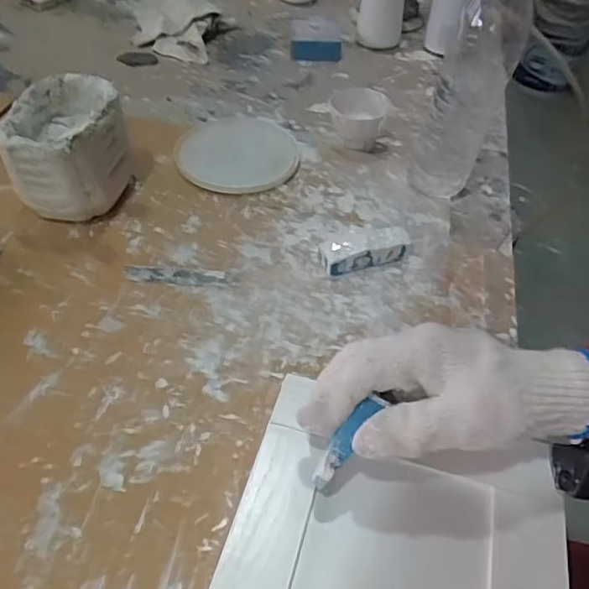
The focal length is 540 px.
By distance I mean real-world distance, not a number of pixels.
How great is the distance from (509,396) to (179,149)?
407 mm

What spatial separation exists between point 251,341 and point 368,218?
178 mm

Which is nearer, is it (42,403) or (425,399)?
(425,399)

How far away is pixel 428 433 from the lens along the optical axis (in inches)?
10.69

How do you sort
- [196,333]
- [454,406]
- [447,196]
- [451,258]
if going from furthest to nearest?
[447,196] > [451,258] > [196,333] > [454,406]

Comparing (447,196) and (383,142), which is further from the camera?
(383,142)

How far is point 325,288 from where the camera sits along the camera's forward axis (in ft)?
1.434

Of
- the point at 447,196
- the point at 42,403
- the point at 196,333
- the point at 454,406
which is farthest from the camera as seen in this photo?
the point at 447,196

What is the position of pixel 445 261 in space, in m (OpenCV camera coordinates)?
(0.130, -0.028, 0.465)

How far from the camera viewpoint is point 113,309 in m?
0.412

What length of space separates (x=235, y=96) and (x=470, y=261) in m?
0.365

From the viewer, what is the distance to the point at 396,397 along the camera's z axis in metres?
0.290

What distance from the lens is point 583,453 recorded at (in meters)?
0.300

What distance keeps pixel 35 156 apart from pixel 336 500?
334 millimetres

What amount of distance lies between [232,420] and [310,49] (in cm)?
55.6

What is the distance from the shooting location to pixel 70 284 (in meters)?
0.426

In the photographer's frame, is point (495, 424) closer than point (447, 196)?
Yes

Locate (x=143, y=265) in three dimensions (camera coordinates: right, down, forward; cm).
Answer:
(-12.5, -2.4, 44.5)

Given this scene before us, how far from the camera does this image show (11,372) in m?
0.371

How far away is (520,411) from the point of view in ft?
0.897

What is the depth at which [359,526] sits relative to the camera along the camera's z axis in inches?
11.85

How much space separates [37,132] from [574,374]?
46.2cm

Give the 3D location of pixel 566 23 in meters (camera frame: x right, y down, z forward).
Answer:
(1.074, -1.071, 2.133)
